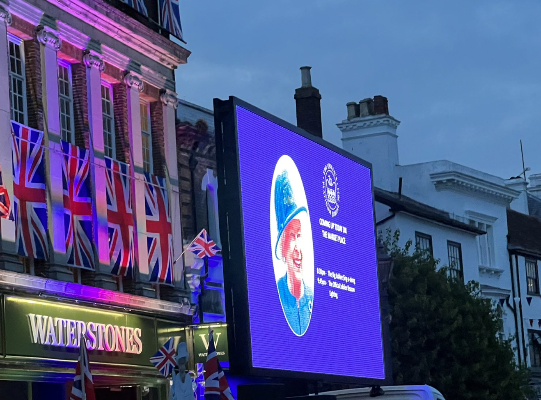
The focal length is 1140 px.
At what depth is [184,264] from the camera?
28627mm

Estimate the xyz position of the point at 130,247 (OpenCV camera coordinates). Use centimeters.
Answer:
(-315, 107, 2570)

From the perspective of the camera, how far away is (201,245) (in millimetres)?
26944

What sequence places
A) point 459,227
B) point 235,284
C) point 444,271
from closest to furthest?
point 235,284 → point 444,271 → point 459,227

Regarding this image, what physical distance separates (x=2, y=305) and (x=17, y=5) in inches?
235

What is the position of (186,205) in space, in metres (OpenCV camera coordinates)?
(-2.16, 0.14, 29.45)

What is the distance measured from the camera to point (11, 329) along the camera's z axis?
21.4 m

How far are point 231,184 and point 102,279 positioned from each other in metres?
8.04

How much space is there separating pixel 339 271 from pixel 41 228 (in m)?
5.92

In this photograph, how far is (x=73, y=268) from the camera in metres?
24.0

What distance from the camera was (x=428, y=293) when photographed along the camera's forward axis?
34504 mm

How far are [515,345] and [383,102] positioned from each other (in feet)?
38.9

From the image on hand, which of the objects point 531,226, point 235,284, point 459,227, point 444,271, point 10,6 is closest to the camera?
point 235,284

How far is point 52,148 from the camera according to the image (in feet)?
76.2

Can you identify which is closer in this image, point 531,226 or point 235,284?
point 235,284

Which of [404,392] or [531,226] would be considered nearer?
[404,392]

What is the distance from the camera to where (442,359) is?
110 feet

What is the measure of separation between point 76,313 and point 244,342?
25.0ft

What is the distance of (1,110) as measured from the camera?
2168cm

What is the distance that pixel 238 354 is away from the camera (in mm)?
16864

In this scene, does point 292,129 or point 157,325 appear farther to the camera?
point 157,325

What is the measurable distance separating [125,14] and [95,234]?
17.7 ft

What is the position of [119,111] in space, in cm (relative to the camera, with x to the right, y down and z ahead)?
(-350, -205, 2656)
